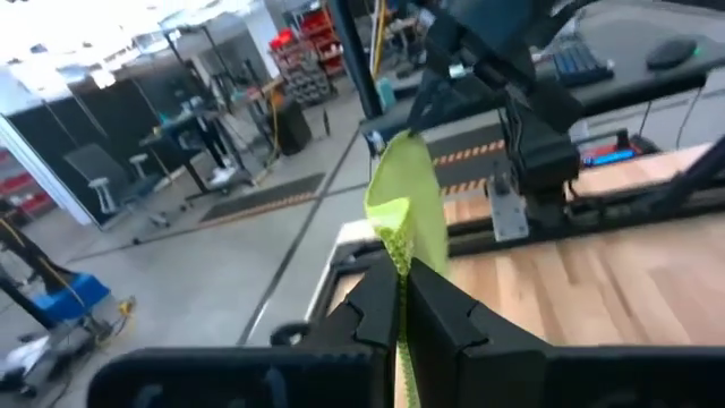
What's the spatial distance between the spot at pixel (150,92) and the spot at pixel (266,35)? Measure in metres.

About 1.76 meters

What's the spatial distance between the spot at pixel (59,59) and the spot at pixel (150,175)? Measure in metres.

About 1.56 meters

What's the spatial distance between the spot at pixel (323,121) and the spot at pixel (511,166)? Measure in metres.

About 4.66 meters

